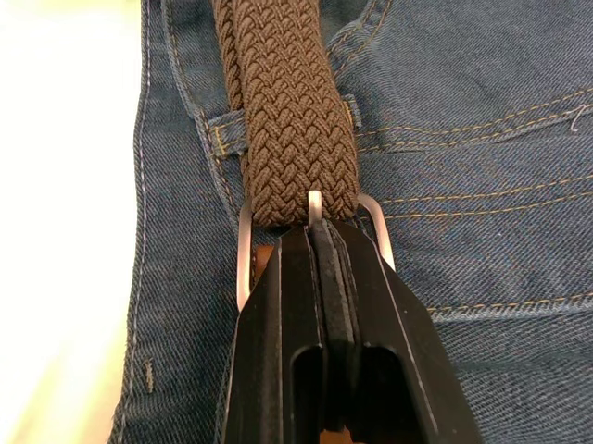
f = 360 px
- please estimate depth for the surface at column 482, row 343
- 9 cm
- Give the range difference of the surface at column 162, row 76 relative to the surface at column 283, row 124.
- 5 cm
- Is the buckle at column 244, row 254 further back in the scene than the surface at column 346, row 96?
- Nope
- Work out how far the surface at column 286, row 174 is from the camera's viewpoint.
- 9 cm
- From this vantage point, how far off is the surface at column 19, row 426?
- 10 cm
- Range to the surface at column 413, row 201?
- 11 cm
